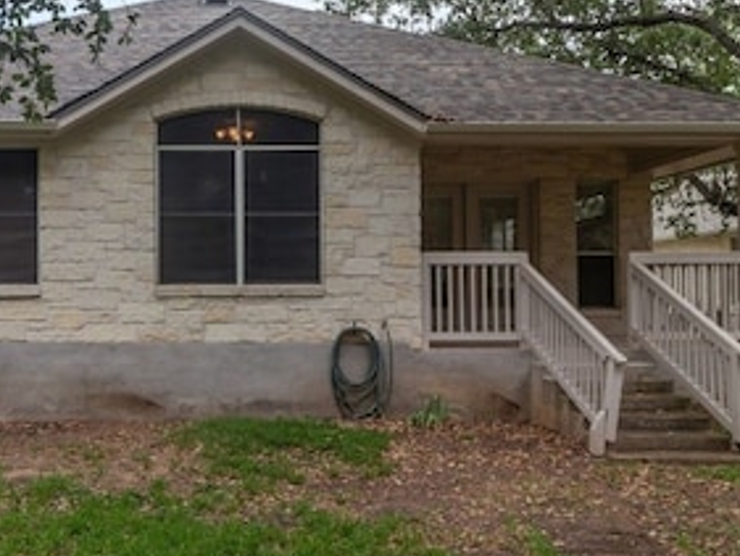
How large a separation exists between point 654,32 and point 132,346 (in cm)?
1078

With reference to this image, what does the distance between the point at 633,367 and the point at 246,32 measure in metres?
5.60

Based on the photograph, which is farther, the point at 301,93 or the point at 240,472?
the point at 301,93

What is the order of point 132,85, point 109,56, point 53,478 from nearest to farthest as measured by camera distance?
point 53,478
point 132,85
point 109,56

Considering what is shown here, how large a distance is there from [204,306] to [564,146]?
4811mm

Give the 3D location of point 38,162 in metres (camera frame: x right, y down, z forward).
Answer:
(-3.70, -1.28, 9.67)

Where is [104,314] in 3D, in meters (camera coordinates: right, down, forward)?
(-2.96, 0.41, 9.90)

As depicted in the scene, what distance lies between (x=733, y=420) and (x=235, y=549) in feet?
18.0

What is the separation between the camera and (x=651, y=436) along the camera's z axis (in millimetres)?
9348

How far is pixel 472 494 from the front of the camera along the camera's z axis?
299 inches

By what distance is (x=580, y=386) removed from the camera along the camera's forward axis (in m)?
9.79

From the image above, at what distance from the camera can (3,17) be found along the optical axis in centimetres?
628

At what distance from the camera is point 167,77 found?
31.8 feet

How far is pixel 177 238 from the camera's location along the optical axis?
10069mm

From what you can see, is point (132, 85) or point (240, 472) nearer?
point (240, 472)

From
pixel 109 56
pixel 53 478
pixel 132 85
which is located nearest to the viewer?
pixel 53 478

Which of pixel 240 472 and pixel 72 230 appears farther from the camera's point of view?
pixel 72 230

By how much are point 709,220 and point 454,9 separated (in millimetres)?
11507

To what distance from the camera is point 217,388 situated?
10.2 m

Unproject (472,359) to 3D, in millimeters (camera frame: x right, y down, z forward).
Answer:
(1105, 878, 10583)

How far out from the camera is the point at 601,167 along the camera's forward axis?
40.2 ft

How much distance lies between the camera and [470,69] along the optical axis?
39.3ft

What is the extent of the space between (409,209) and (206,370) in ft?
9.54
